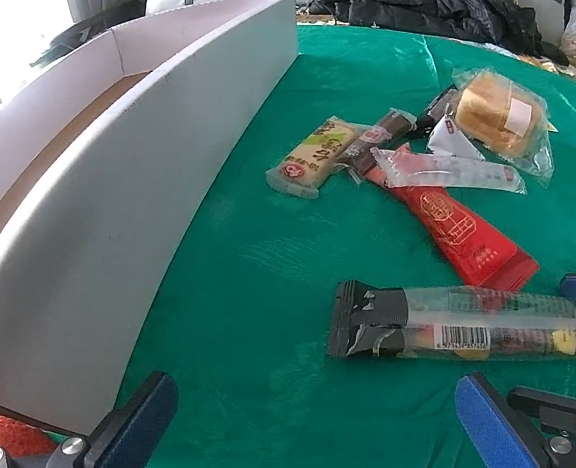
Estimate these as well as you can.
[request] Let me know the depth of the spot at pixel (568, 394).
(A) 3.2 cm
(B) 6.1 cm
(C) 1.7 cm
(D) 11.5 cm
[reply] D
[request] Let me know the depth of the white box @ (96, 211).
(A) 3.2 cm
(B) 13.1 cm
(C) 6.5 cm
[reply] B
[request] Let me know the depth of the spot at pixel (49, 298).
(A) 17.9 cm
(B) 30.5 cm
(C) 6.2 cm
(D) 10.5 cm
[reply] D
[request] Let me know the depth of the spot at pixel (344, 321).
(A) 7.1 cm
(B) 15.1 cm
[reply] B
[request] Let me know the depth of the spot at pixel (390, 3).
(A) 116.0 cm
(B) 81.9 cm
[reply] B
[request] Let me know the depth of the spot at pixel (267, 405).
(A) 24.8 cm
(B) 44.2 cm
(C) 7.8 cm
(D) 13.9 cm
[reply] D
